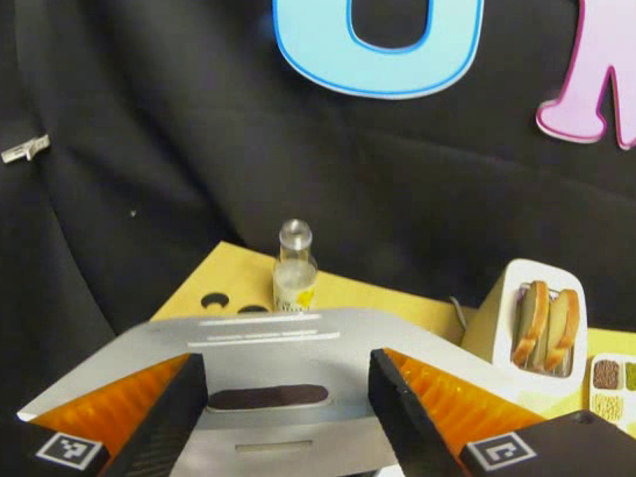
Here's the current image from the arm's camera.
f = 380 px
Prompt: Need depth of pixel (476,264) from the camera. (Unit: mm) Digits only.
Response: 605

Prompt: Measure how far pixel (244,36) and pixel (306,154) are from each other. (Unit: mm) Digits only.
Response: 225

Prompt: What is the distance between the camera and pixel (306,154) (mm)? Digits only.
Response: 555

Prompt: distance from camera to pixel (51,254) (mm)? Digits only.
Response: 698

